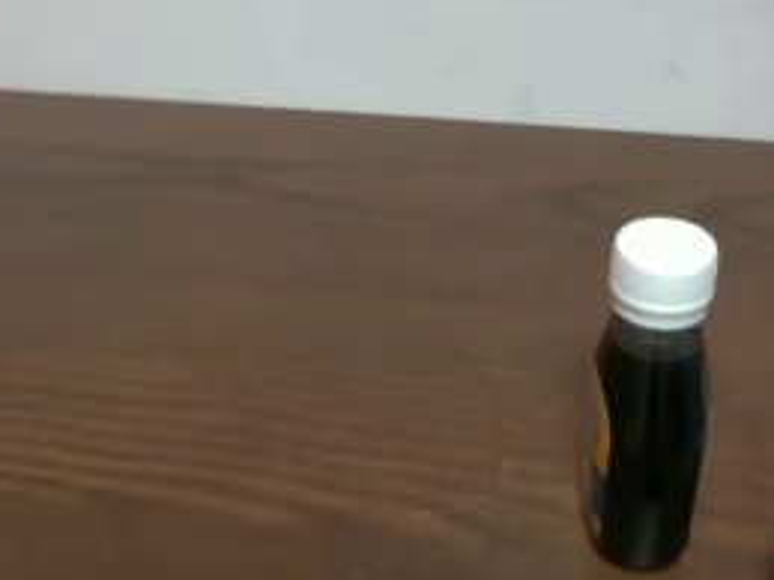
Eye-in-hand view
<question>The white cap @ [661, 246] should sit in the middle of the final image. Trimming is not allowed, only adding canvas: which side, left or right?
(A) right (B) left</question>
<answer>(A) right</answer>
<question>With the camera held level facing south, which way from centre lies the white cap @ [661, 246], west or east?
(A) west (B) east</question>
<answer>(A) west</answer>
